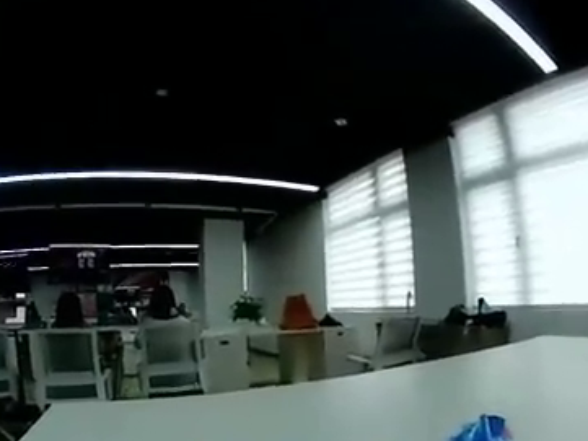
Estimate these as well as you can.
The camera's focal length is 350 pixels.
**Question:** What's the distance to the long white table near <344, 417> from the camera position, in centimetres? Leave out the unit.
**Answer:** 58.8

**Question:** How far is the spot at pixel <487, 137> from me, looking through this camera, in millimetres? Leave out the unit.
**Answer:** 2675

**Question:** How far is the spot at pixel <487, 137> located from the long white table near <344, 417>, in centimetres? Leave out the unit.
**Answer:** 288.6

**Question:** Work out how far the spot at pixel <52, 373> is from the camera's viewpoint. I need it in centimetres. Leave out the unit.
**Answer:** 189.4

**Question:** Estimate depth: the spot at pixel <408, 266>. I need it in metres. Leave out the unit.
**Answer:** 3.448

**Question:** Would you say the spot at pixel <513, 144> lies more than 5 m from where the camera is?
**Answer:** Nope.

